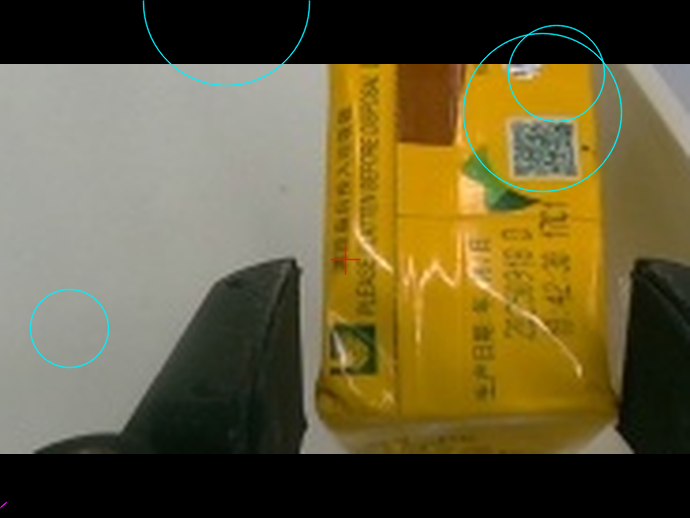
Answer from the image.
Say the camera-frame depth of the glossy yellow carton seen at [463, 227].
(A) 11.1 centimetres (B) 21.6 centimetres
A

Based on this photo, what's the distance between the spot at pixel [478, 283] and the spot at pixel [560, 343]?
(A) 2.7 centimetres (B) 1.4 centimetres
B

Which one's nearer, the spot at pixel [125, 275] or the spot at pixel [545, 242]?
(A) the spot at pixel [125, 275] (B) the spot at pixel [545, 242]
B

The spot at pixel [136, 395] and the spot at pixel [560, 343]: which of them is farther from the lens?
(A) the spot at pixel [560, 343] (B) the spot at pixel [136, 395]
B

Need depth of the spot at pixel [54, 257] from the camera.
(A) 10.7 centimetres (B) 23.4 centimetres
B

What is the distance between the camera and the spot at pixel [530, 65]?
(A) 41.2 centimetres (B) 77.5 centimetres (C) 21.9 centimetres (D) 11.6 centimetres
D

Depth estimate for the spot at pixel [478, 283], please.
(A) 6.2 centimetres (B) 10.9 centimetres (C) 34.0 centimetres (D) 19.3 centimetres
B

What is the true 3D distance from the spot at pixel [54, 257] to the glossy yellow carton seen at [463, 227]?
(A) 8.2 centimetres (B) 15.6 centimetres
B

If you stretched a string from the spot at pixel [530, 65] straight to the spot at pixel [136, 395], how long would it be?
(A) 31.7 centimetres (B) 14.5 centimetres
B

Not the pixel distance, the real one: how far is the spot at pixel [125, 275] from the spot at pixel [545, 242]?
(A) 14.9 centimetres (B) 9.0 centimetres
A

